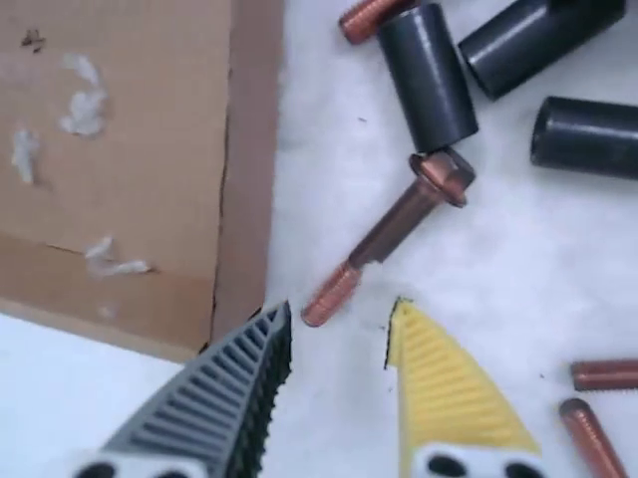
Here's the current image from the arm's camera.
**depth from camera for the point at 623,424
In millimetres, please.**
That's 153 millimetres.

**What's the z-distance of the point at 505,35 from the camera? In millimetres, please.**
Approximately 113 millimetres.

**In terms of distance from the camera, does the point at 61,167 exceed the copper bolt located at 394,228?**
Yes.

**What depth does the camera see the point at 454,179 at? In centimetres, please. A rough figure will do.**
Maybe 13 centimetres.

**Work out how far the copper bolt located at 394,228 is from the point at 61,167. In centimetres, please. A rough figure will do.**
Estimated: 14 centimetres.

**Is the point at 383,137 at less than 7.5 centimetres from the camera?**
No.

